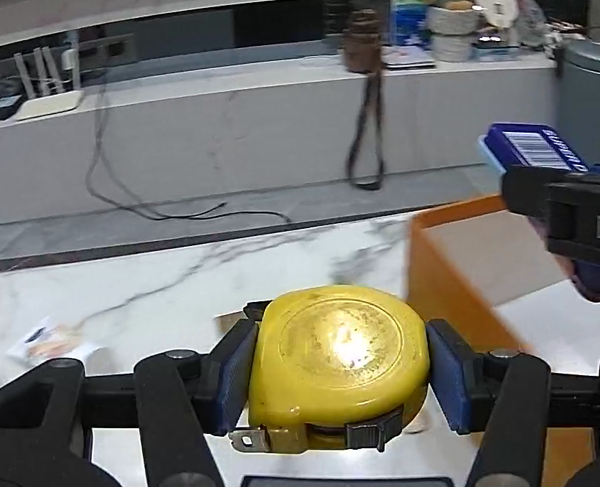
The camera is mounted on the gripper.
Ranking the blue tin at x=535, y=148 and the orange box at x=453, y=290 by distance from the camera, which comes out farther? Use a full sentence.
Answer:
Comparing the blue tin at x=535, y=148 with the orange box at x=453, y=290, the object at greater depth is the orange box.
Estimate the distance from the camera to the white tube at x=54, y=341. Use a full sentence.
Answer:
The camera sees the white tube at x=54, y=341 at a depth of 0.42 m.
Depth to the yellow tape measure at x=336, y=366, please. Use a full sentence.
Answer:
The estimated depth of the yellow tape measure at x=336, y=366 from the camera is 0.12 m.
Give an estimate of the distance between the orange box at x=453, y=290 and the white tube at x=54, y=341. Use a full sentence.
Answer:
Between the orange box at x=453, y=290 and the white tube at x=54, y=341, the distance is 0.32 m.
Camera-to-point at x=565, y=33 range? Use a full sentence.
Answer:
Looking through the camera, the point at x=565, y=33 is about 1.45 m away.
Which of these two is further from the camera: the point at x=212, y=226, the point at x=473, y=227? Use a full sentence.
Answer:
Given the point at x=212, y=226 and the point at x=473, y=227, the farther one from the lens is the point at x=212, y=226.
